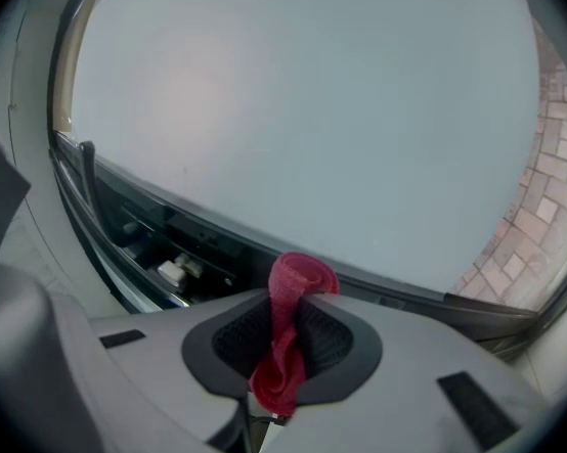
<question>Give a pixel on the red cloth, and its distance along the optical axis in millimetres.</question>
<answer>286,352, 99 millimeters</answer>
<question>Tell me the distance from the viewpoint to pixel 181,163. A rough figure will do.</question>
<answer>About 156 millimeters</answer>
